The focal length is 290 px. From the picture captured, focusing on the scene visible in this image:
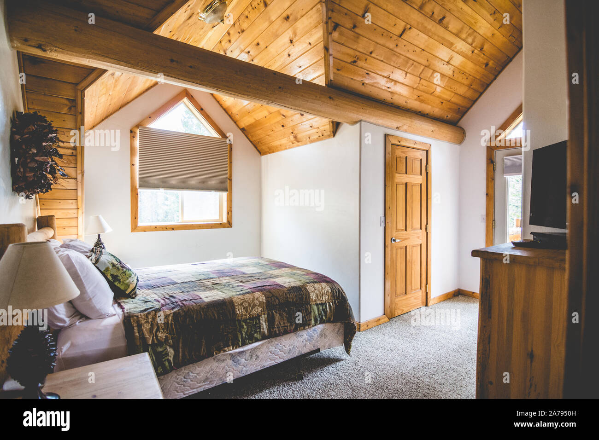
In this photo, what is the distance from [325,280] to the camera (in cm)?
267

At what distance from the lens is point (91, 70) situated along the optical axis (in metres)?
2.32

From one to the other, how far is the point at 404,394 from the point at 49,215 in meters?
3.52

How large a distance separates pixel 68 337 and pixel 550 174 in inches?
106

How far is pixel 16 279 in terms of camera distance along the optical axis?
0.88m

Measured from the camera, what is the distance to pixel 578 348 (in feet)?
2.63

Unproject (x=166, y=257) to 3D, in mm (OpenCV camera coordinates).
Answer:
(-1966, 555, 4277)

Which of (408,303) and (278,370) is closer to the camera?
(278,370)

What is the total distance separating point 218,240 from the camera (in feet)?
15.5

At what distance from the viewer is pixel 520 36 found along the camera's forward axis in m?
3.79

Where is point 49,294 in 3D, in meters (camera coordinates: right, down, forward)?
(-0.80, 0.24, 0.92)

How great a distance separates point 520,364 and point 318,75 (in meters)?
2.97

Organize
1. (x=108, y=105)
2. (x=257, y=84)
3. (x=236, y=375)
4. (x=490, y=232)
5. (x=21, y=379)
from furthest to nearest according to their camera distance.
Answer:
(x=490, y=232)
(x=108, y=105)
(x=257, y=84)
(x=236, y=375)
(x=21, y=379)

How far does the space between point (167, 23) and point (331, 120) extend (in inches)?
75.0

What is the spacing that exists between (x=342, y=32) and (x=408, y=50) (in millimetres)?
938

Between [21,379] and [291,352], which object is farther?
[291,352]

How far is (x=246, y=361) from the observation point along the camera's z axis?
6.95 ft

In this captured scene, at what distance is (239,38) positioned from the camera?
345 centimetres

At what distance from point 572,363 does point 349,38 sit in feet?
9.77

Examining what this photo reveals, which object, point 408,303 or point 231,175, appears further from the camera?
point 231,175

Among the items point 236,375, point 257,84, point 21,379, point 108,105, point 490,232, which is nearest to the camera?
point 21,379

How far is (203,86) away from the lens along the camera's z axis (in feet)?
7.66

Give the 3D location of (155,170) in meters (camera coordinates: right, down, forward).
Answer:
(-2.06, -0.71, 4.14)
